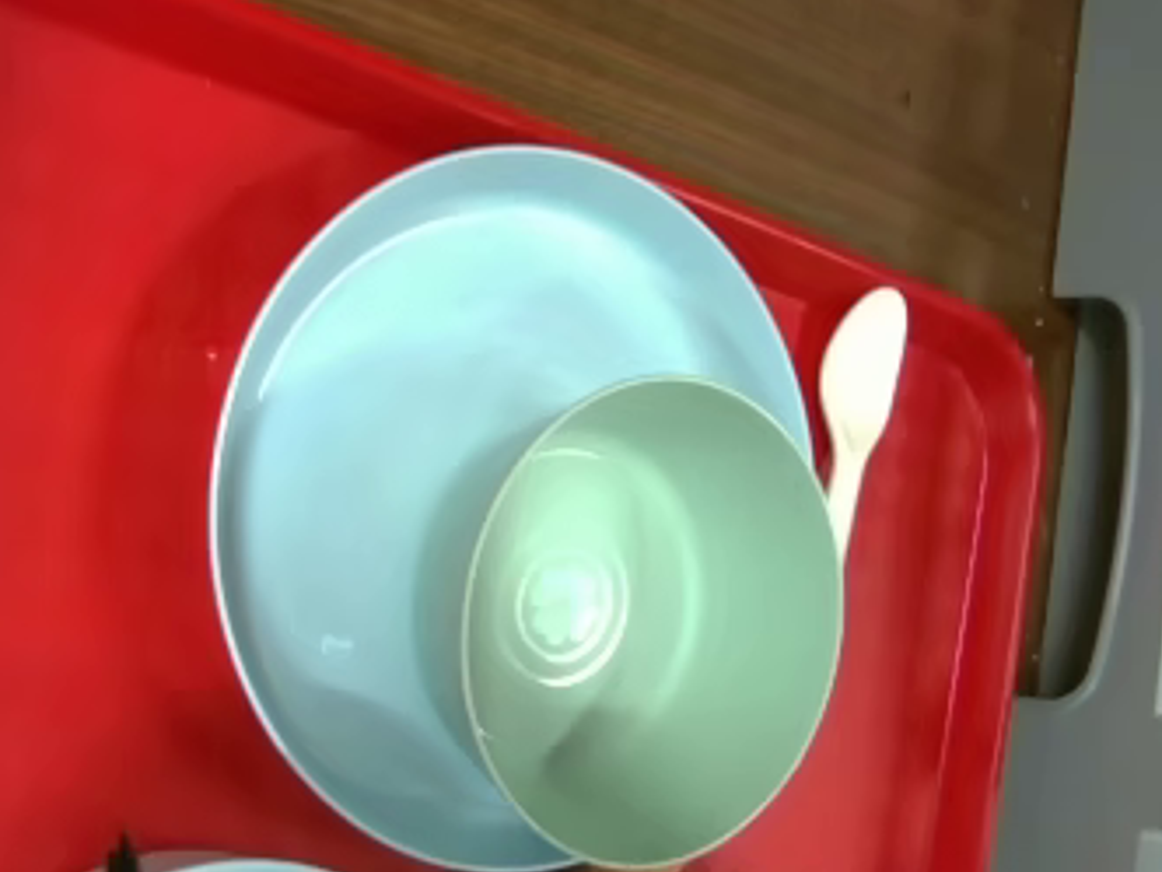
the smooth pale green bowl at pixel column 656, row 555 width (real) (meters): 0.10
